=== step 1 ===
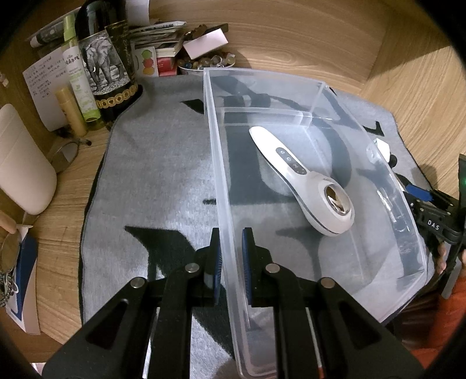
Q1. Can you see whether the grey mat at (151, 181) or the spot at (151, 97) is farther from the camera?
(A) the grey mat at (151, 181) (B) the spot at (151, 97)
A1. B

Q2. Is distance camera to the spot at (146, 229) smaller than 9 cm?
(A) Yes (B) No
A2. B

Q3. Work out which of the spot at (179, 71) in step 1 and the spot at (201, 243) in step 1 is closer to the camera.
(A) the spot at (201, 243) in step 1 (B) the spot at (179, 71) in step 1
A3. A

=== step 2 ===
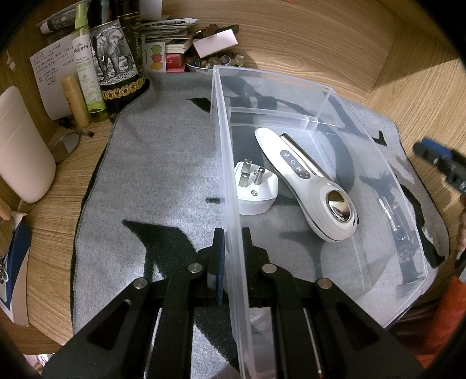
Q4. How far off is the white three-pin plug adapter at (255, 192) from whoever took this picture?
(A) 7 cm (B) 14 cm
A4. B

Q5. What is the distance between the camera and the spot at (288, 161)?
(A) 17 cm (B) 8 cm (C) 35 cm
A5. A

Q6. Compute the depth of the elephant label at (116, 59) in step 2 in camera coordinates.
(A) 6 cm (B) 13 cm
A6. B

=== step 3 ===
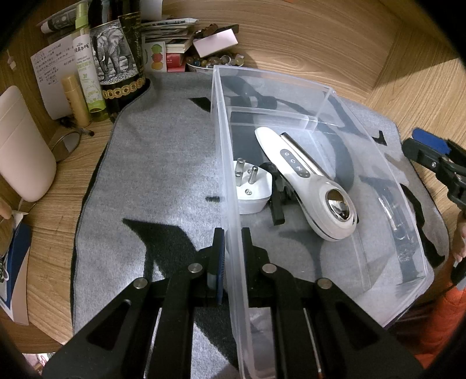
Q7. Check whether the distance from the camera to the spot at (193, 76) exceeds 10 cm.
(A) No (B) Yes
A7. B

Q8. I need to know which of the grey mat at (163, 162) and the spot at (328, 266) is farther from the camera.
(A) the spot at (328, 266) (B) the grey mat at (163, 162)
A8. B

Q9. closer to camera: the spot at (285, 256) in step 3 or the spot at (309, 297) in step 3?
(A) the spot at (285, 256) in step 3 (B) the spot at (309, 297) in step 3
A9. B

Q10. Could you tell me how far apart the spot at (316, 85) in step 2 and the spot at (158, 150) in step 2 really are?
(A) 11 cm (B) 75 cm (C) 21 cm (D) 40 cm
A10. C

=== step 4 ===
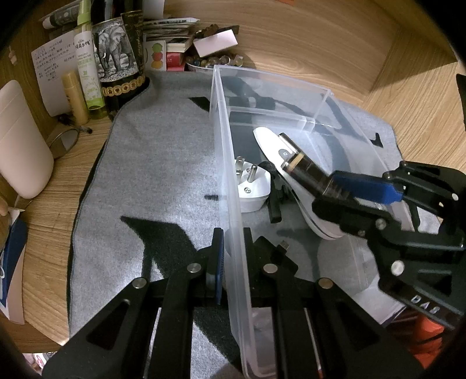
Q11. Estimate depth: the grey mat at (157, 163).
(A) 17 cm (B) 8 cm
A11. A

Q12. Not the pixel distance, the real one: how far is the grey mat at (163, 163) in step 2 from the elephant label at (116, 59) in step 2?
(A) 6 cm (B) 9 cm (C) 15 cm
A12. C

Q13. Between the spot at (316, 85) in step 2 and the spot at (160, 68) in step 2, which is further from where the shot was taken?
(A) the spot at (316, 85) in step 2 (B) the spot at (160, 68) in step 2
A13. B

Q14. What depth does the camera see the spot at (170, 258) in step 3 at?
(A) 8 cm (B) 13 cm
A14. B

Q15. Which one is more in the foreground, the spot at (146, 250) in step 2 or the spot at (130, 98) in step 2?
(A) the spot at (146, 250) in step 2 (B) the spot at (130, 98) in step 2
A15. A

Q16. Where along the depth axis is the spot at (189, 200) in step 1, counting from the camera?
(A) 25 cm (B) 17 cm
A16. B

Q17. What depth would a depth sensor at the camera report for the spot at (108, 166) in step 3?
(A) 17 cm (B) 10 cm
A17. A

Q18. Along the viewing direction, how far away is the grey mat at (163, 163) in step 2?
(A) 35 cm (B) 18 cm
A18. B

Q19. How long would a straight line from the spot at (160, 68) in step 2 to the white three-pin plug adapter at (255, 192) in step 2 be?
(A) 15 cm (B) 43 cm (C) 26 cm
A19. C

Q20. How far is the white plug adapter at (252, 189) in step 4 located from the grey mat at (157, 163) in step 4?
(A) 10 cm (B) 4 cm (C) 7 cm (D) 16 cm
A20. A

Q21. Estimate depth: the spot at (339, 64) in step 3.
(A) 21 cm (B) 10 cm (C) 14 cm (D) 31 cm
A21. D

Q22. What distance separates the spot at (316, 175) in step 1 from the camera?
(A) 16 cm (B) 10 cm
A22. A

